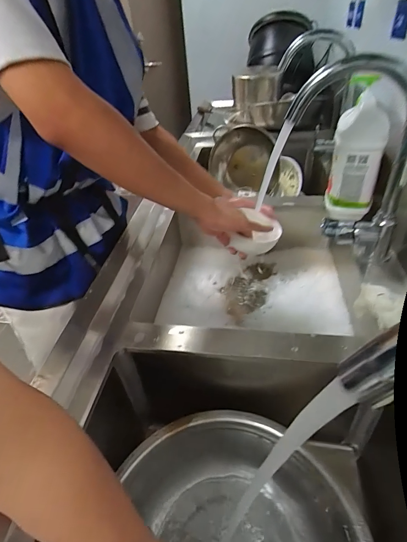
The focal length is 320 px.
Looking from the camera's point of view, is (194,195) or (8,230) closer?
(194,195)

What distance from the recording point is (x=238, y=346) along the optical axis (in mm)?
480

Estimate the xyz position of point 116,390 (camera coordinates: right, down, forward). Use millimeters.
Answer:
(-138, 189, 509)

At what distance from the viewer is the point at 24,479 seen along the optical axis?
236 mm

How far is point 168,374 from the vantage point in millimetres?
540

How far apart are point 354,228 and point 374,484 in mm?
445

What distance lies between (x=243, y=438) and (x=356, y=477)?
20.8cm

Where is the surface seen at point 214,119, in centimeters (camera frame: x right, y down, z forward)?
(4.6, -65.5, 138.8)

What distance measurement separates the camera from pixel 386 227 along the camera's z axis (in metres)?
0.548

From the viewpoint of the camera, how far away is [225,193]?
27.26 inches

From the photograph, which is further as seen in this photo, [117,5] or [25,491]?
[117,5]

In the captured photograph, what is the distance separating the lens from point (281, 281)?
2.583 feet

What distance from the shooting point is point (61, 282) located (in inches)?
24.92

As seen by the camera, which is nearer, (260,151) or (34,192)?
(34,192)

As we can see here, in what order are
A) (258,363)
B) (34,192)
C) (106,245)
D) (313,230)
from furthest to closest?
(313,230)
(106,245)
(34,192)
(258,363)

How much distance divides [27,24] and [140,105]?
1.120 feet

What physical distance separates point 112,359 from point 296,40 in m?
0.792

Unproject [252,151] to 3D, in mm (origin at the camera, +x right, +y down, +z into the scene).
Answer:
(171, -416, 1119)

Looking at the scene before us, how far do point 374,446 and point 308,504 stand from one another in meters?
0.219

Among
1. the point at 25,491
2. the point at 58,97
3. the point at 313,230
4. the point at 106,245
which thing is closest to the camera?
the point at 25,491

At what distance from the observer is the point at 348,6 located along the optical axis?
1.089 meters

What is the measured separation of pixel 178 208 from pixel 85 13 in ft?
1.139

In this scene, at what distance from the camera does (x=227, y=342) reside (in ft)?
1.605
